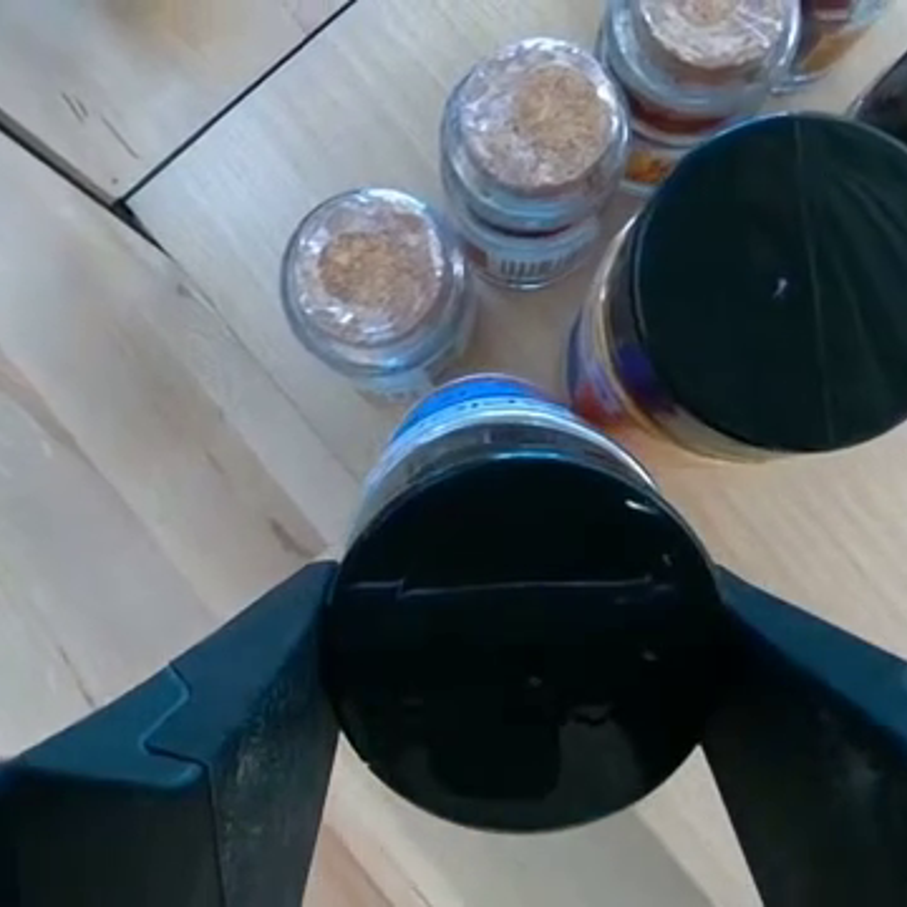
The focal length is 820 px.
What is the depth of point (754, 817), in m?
0.084
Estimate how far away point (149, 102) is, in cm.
27.4
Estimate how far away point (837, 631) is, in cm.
8.3
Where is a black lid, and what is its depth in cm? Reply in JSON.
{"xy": [807, 268], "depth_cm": 10.3}
